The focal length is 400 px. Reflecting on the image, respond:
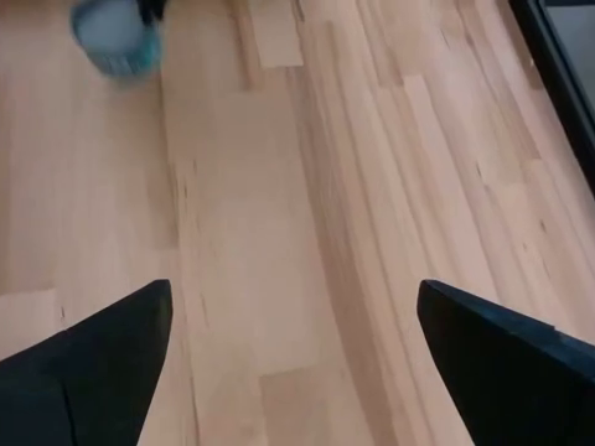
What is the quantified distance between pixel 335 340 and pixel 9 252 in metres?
0.254

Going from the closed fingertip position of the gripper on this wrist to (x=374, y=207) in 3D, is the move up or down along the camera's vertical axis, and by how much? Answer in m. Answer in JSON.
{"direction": "up", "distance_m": 0.033}

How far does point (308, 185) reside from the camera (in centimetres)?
34.9

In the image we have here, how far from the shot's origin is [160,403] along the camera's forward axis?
0.895ft

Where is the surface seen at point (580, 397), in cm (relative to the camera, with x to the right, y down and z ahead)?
(4.2, 2.6, 6.4)

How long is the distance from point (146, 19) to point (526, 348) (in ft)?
1.093

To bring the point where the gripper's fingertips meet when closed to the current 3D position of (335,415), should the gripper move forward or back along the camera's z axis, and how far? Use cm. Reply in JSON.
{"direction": "forward", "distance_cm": 18.7}

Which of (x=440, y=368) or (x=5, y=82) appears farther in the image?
(x=5, y=82)

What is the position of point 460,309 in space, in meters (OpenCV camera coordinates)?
(0.035, 0.019, 0.092)

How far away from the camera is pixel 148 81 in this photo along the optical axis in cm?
35.0

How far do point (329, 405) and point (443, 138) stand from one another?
261 millimetres

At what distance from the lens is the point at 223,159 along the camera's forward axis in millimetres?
341

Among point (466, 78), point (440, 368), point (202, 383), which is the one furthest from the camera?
point (466, 78)

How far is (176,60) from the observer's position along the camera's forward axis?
0.362 meters

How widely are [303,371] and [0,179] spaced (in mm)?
277

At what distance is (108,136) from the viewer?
1.068 feet

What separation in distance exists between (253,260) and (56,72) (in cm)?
23.8

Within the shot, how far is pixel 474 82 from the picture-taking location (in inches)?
16.76

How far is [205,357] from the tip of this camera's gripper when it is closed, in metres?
0.207

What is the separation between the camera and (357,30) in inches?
16.43

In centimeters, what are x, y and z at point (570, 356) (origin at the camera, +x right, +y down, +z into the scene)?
(4.4, 2.2, 6.9)

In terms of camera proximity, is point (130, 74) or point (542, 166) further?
point (542, 166)

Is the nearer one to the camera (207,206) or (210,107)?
(207,206)

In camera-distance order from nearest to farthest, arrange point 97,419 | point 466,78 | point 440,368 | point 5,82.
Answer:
1. point 97,419
2. point 440,368
3. point 5,82
4. point 466,78

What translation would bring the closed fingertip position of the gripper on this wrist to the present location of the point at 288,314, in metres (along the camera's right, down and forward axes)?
(-0.009, 0.051, 0.202)

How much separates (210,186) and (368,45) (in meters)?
0.223

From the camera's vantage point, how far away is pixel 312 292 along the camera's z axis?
321 millimetres
